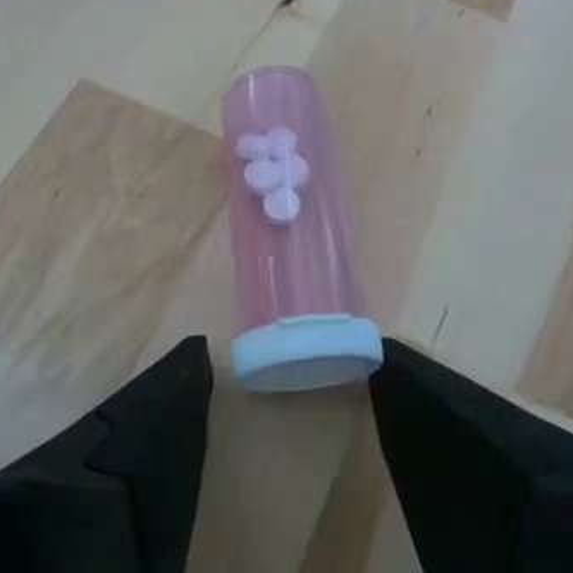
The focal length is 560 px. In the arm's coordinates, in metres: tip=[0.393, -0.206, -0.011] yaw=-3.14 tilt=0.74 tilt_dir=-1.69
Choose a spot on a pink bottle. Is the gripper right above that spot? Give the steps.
Pink bottle: pixel (286, 226)
Where the gripper would land: (287, 365)
Offset right in the picture ≈ -0.001 m
Offset up in the picture ≈ 0.024 m
Picture right, in the arm's axes = (cos(yaw), sin(yaw)) = (cos(-3.14), sin(-3.14)) = (-1.000, -0.002)
Picture up, in the arm's axes = (-sin(yaw), cos(yaw)) = (0.002, -1.000)
Move = offset right · picture right + offset up · picture up = -0.001 · (-1.000, -0.002) + 0.024 · (0.002, -1.000) = (0.001, -0.024) m
Target = tip + move = (0.393, -0.206) + (0.001, -0.024) = (0.394, -0.230) m
Length of the move = √(0.001² + (-0.024)²) = 0.024 m
Lined up (within 0.02 m)? 0.024 ≥ 0.02, so no
